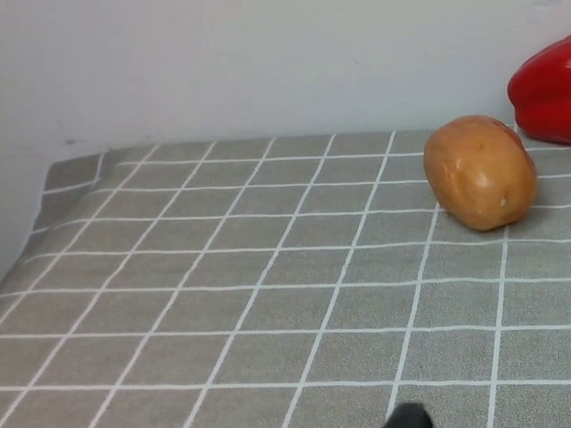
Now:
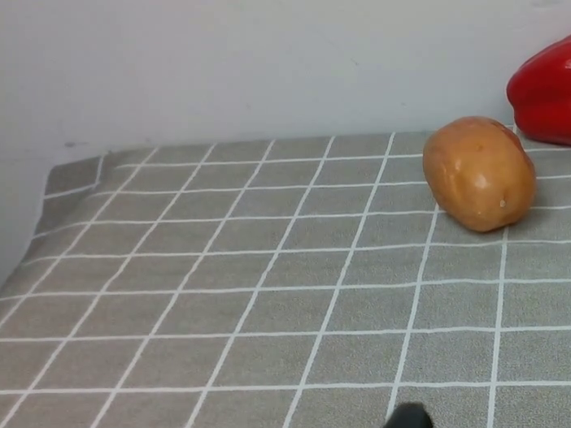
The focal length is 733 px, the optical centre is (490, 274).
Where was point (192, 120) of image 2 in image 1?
[192, 118]
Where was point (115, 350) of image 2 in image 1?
[115, 347]
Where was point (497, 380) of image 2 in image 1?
[497, 379]
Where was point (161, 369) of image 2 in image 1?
[161, 366]
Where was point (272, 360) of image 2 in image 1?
[273, 357]
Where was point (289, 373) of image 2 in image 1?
[290, 371]
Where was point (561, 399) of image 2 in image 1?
[561, 398]
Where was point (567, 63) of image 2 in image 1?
[568, 63]
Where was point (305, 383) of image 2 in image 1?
[305, 381]
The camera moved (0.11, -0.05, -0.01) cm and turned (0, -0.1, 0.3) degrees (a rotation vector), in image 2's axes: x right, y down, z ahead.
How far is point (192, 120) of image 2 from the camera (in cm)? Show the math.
Same point in image 1: (192, 118)
Lens distortion: small
With the camera's turn undone = (192, 118) rotated by (0, 0.1, -0.3) degrees = (193, 120)
Shift in x = 193 - 192 = 1 px, too small to triangulate
Depth by eye ~ 57.5 cm
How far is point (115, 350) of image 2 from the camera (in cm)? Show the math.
Same point in image 1: (115, 347)
Lens distortion: small
With the camera's turn undone = (115, 347) rotated by (0, 0.1, -0.3) degrees = (117, 349)
Shift in x = 117 - 115 = 2 px, too small to triangulate
Depth by eye ~ 38.7 cm
